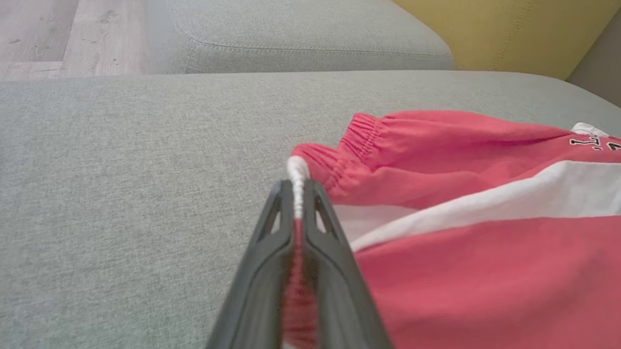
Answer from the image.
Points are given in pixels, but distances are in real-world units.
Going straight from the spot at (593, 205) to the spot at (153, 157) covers 11.4 inches.
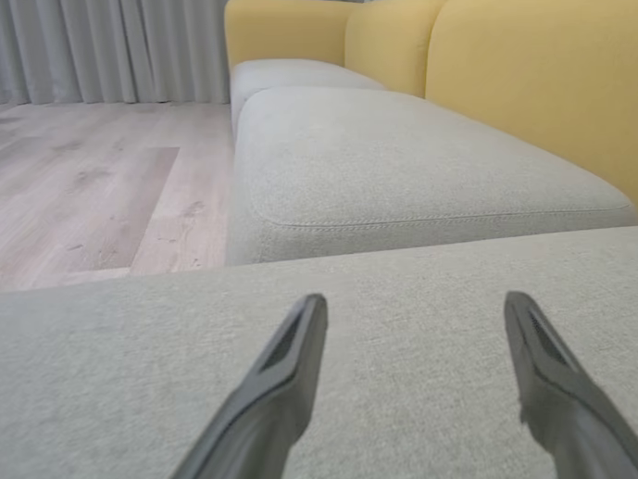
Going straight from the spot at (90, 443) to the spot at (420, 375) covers 5.1 inches.
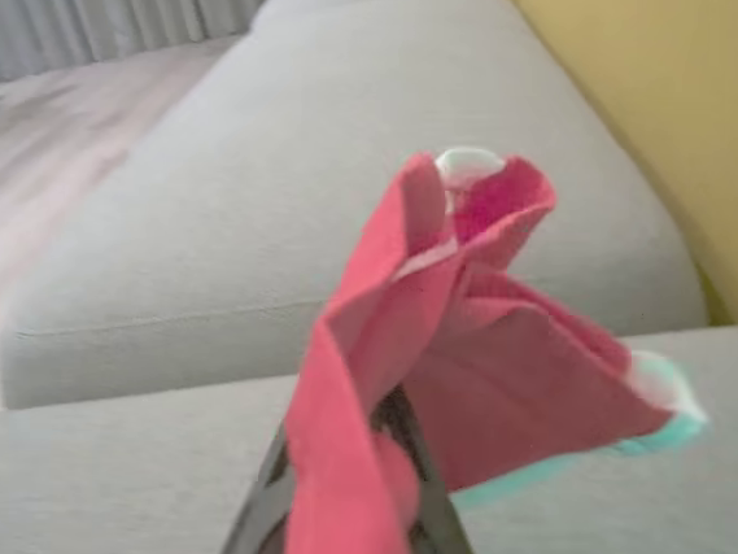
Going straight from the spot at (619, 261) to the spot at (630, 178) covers 4.2 inches.
